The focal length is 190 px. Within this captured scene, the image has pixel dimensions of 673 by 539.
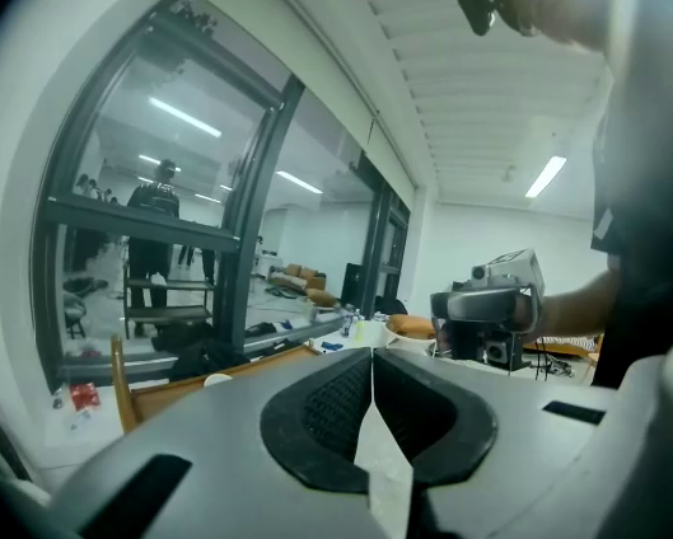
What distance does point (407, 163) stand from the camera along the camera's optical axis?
2.379 m

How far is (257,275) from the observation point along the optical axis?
1.347 meters

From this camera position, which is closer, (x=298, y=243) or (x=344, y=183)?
(x=298, y=243)

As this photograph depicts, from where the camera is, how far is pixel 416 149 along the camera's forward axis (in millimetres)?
2107

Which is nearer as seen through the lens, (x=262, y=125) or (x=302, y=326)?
(x=262, y=125)

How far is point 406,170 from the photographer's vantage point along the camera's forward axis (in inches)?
101.20

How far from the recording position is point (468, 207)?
3.216 metres

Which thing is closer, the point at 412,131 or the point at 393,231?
the point at 412,131

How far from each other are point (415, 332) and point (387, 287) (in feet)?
4.562

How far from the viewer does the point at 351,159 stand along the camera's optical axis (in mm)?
1805

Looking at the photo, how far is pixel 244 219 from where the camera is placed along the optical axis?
92.6 cm

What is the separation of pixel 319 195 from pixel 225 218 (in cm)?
92.7

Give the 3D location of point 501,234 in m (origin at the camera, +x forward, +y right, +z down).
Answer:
(2.871, 3.202, -0.658)

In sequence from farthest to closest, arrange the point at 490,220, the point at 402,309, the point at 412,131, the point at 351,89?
the point at 490,220 → the point at 402,309 → the point at 412,131 → the point at 351,89

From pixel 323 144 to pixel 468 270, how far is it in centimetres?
335.5

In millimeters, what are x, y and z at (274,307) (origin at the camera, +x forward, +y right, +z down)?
(1558, -512, 307)

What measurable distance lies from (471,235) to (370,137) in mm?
2891

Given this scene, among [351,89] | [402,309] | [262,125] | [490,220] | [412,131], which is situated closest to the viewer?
[262,125]

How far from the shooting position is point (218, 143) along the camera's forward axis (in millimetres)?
770

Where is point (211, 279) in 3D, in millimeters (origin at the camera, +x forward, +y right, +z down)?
(981, -680, 58)

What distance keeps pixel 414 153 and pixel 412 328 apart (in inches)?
85.64

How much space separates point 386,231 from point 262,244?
5.358 ft

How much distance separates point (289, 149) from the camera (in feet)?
3.987
